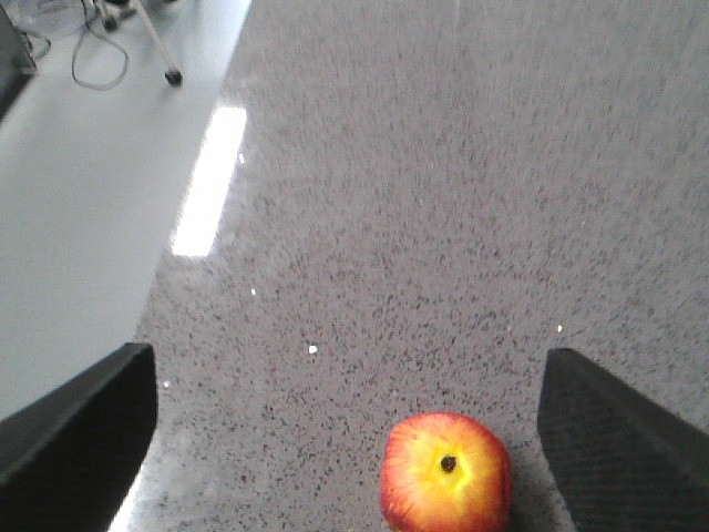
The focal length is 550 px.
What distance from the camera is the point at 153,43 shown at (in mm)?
2150

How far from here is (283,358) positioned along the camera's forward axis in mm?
370

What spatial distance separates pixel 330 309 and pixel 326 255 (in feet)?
0.162

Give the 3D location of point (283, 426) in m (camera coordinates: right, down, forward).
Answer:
(-0.043, 0.110, 0.342)

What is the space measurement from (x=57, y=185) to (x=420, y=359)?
1654 mm

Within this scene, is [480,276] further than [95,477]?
Yes

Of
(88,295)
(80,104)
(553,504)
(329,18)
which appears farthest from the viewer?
(80,104)

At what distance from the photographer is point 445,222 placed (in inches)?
17.12

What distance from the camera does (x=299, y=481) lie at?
32.1 cm

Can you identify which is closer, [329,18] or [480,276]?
[480,276]

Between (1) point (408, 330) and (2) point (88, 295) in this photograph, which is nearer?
(1) point (408, 330)

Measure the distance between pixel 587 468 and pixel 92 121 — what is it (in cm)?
205.9

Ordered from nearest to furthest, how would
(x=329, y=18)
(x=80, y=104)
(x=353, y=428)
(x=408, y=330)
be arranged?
(x=353, y=428), (x=408, y=330), (x=329, y=18), (x=80, y=104)

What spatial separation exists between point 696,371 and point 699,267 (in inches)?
3.38

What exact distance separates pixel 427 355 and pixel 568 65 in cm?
35.7

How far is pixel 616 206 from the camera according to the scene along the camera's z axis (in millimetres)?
435

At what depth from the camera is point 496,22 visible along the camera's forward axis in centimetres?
60.7

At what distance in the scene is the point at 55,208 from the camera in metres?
1.631

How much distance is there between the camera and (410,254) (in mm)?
418

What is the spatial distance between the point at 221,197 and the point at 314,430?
220mm

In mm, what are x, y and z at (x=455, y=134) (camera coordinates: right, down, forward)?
(94, -105, 497)

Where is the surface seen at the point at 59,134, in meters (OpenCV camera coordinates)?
(-0.979, -0.385, 1.842)

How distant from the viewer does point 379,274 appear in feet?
1.340
